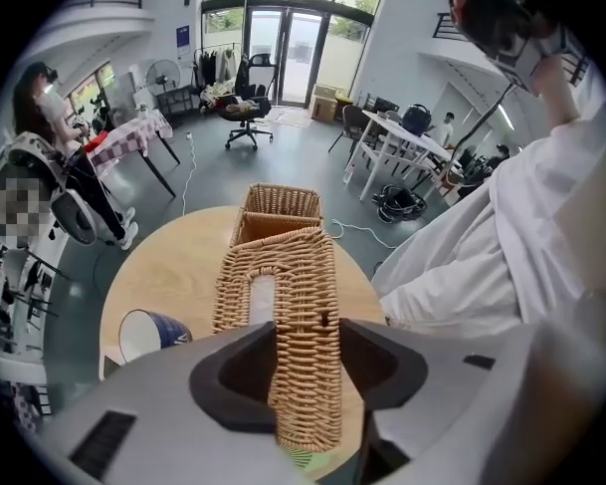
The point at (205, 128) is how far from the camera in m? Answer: ~1.96 metres
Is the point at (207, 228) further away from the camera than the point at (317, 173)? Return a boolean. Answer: false
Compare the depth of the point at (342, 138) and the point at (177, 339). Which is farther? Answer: the point at (342, 138)
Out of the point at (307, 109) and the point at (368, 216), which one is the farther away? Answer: the point at (307, 109)
